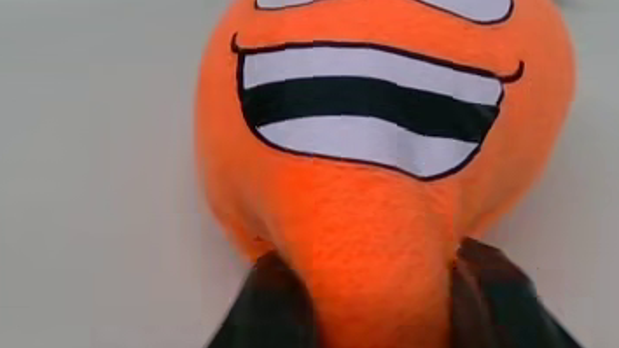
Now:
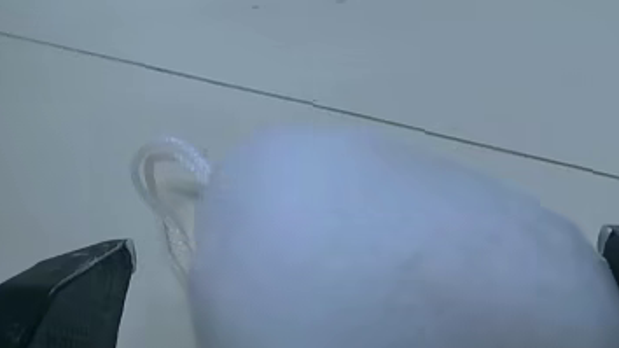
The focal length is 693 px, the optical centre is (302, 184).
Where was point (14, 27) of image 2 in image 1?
out of view
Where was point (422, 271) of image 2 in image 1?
out of view
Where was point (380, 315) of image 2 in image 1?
out of view
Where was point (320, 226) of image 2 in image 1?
out of view
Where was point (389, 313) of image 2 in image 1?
out of view
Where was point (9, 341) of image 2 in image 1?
on the gripper
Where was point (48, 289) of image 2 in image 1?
on the gripper
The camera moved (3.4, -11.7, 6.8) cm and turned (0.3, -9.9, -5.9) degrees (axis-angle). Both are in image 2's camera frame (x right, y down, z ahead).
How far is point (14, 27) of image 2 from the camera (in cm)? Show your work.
Same point in image 1: out of view, so can't triangulate
Depth ≈ 18.8 cm
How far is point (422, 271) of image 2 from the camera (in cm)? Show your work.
Same point in image 1: out of view, so can't triangulate
Depth ≈ 8.2 cm
